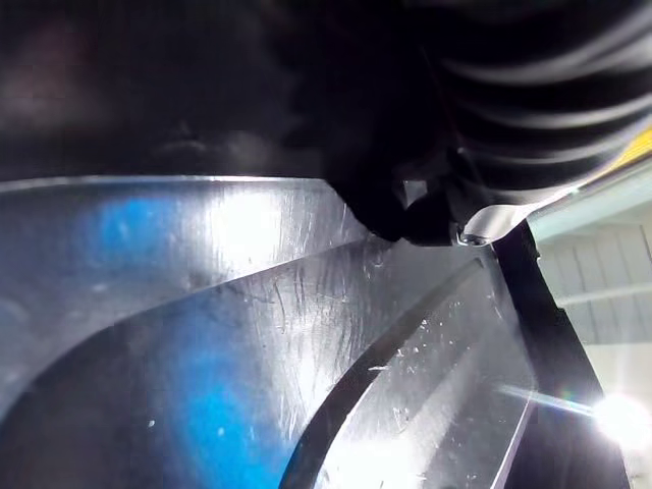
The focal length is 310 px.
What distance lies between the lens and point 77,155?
98 millimetres

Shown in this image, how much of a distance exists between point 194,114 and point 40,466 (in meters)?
0.11

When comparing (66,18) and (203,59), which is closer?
(66,18)

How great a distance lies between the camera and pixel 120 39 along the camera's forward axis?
0.07 metres

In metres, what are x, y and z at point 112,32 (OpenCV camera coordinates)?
(-0.051, -0.052, 0.072)

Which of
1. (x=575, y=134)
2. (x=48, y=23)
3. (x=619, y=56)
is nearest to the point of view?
(x=48, y=23)

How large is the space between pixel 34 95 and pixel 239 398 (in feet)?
0.33

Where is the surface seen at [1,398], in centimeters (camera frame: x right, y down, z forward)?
(-7.0, 3.0, 6.4)

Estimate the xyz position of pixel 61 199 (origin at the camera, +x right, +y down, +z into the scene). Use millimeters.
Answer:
(-86, -18, 98)

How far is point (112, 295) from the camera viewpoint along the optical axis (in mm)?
103

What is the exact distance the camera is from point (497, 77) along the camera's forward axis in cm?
9.4

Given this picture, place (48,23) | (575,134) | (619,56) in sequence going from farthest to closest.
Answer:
(575,134) → (619,56) → (48,23)

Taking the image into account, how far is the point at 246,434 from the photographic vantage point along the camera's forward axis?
0.10 m

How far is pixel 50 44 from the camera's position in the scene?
68 mm

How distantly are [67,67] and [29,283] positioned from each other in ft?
0.21

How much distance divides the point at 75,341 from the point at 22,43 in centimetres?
7.9

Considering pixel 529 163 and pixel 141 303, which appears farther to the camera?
pixel 529 163

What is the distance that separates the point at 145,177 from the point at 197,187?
0.02 m

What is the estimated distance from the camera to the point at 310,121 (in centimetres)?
13.5

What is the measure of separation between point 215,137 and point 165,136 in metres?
0.02

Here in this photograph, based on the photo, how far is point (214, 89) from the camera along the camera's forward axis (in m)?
0.11

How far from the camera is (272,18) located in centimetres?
8.1

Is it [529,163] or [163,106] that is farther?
[529,163]
